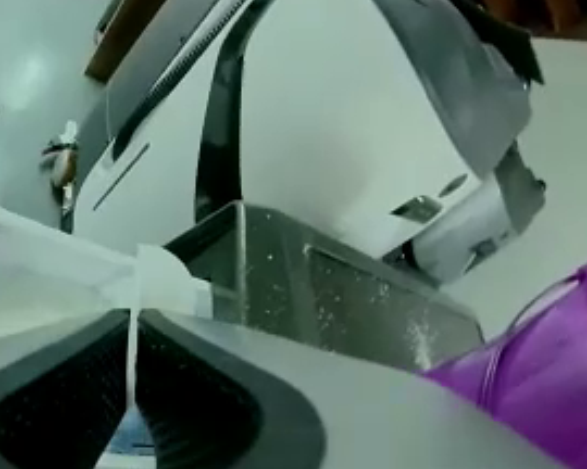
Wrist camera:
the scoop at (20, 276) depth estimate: 12.0 centimeters
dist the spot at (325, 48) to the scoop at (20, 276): 39.3 centimeters
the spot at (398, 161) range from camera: 42.1 centimeters
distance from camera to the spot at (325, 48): 37.6 centimeters
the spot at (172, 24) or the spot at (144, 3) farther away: The spot at (144, 3)
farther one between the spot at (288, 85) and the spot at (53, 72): The spot at (53, 72)
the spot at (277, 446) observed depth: 5.7 centimeters
